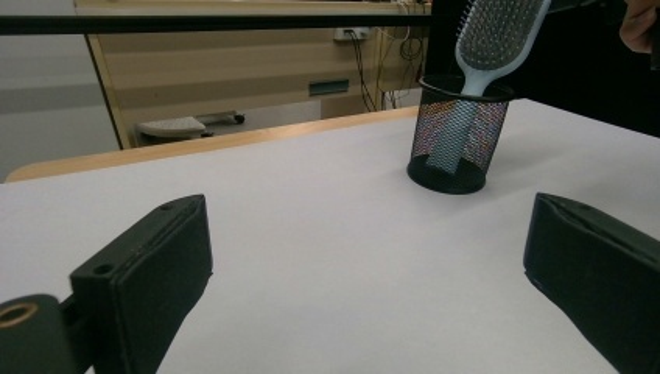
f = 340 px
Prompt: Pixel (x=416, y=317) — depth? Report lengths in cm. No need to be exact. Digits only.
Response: 21

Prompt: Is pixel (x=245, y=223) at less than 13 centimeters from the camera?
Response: No

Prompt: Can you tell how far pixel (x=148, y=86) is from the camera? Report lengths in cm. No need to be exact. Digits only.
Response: 124

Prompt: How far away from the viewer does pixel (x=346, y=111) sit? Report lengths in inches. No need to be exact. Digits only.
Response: 70

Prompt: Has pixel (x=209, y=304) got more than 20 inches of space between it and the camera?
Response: No

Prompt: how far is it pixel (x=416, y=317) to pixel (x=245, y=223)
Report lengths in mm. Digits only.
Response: 156

